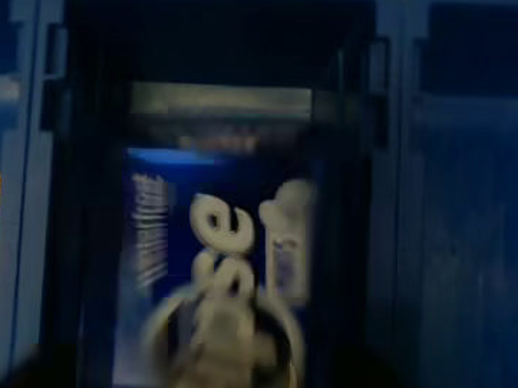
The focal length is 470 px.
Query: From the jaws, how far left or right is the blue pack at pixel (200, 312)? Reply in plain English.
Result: Relative to the jaws, the side-to-side position of the blue pack at pixel (200, 312) is 0.2 in left.
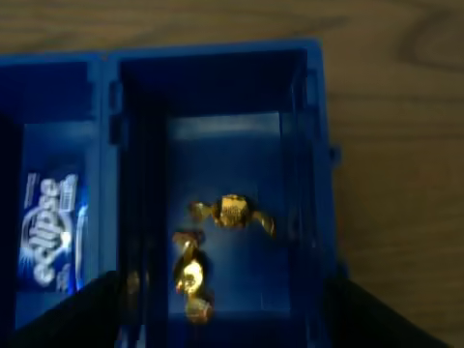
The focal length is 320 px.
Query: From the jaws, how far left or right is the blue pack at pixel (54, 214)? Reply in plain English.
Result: Relative to the jaws, the side-to-side position of the blue pack at pixel (54, 214) is 4.1 in left.
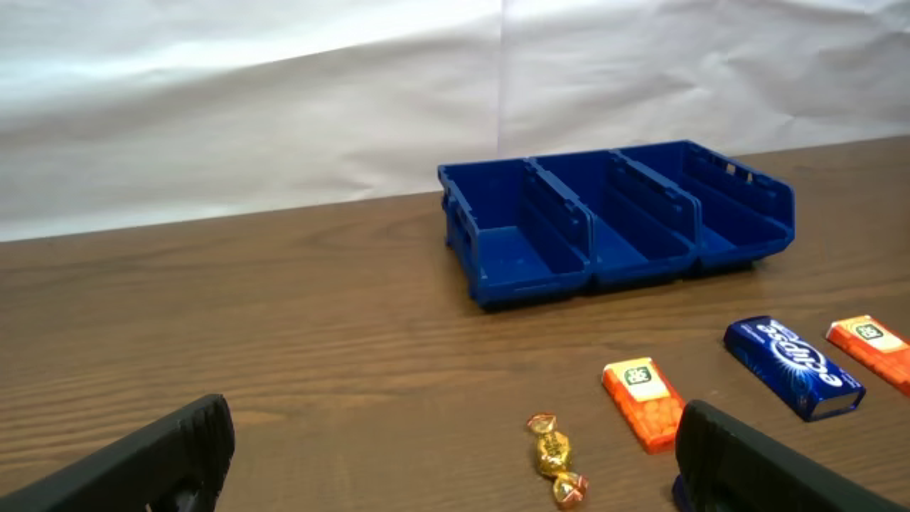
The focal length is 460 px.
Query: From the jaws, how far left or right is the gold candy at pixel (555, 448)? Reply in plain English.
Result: Relative to the jaws, the side-to-side position of the gold candy at pixel (555, 448) is 2.2 in right.
